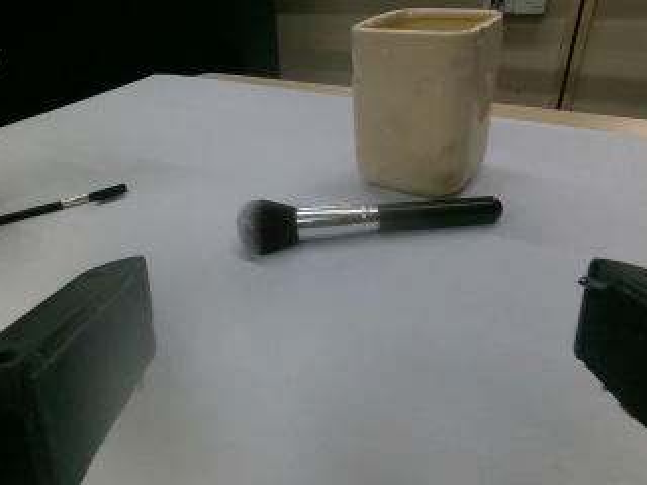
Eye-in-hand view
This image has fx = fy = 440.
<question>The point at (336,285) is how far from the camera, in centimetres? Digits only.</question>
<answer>24.3</answer>
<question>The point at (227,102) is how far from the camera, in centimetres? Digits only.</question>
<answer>52.8</answer>
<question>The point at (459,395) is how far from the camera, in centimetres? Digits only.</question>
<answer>18.1</answer>
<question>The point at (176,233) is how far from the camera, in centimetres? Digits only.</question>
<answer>30.0</answer>
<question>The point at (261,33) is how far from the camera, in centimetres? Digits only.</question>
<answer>137.4</answer>
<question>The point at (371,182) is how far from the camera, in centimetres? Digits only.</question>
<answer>33.3</answer>
